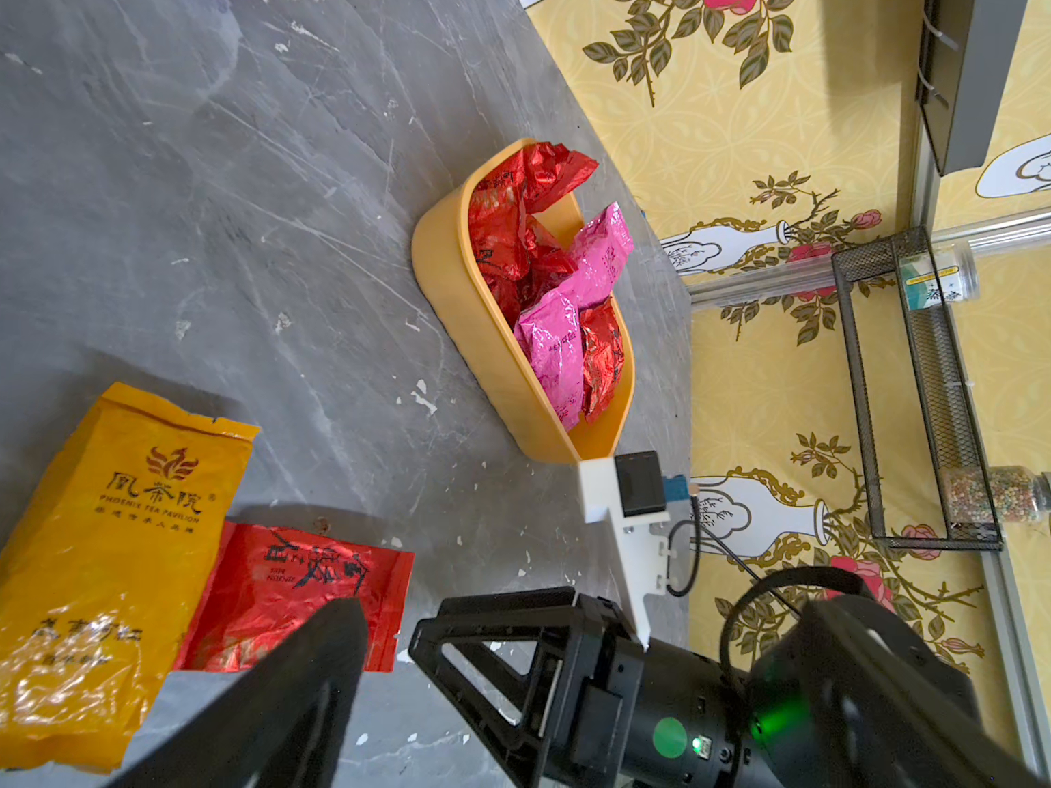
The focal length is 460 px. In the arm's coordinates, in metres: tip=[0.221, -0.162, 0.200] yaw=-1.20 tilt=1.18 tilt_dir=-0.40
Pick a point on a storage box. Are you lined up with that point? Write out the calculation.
Storage box: at (457, 280)
Spot straight below the gripper: (210, 565)
Error right in the picture: about 0.103 m
Error up in the picture: about 0.148 m
Picture right, in the arm's axes = (cos(yaw), sin(yaw)) = (cos(-1.20), sin(-1.20)) = (0.362, -0.932)
Picture up, in the arm's axes = (-sin(yaw), cos(yaw)) = (0.932, 0.362)
Move = error right * picture right + error up * picture up = 0.103 * (0.362, -0.932) + 0.148 * (0.932, 0.362) = (0.175, -0.042) m
New position = tip + move = (0.221, -0.162) + (0.175, -0.042) = (0.396, -0.204) m
Length of the move = sqrt(0.175^2 + (-0.042)^2) = 0.180 m
Lined up (within 0.02 m)? 0.180 >= 0.02, so no
